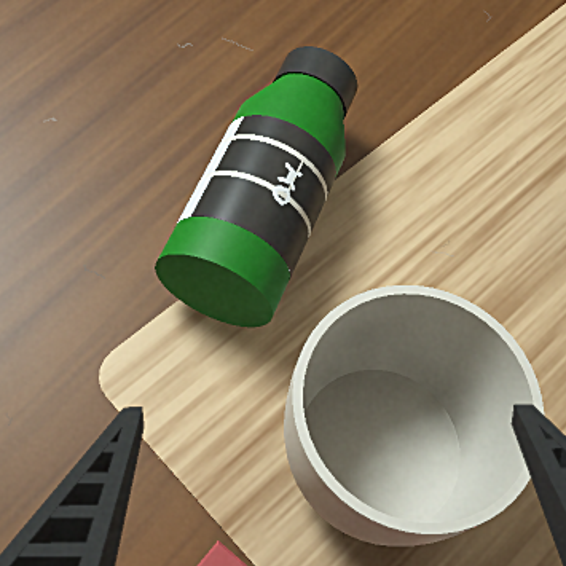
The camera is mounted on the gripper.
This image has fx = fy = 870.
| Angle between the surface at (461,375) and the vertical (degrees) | 8° |
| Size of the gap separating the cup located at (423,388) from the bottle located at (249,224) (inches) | 0.7 inches |
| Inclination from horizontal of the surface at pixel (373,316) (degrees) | 88° |
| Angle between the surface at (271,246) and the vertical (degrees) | 53° |
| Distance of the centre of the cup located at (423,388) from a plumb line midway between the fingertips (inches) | 1.6 inches |
